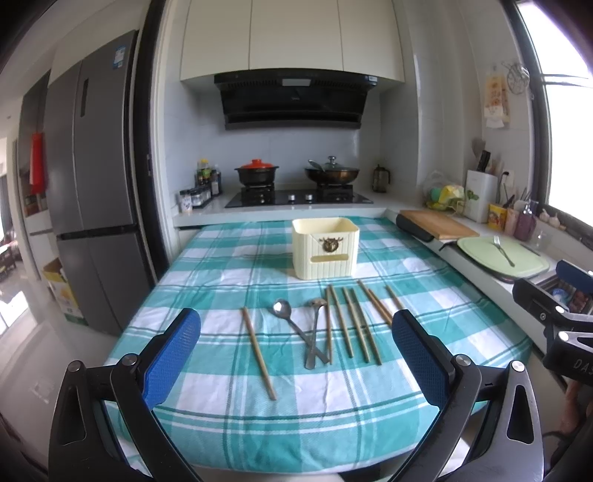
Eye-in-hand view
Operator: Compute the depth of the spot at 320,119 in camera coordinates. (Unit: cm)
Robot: about 129.4 centimetres
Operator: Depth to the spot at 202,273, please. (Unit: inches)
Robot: about 23.9 inches
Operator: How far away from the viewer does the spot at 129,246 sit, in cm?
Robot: about 93.9 centimetres
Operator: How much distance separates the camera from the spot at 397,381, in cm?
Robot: about 28.1 centimetres
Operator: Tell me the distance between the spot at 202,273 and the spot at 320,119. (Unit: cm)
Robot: about 118.9 centimetres
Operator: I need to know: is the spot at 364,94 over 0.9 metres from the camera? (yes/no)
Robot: yes
